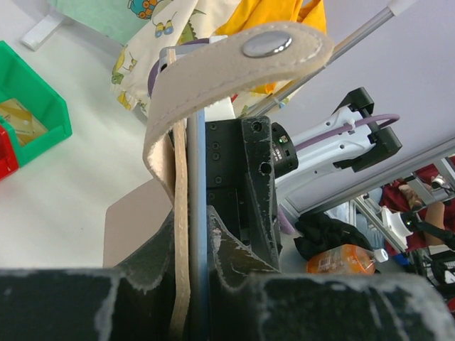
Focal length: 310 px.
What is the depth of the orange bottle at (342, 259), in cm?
77.1
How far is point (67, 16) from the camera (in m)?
0.739
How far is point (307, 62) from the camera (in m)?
0.066
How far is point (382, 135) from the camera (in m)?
0.384
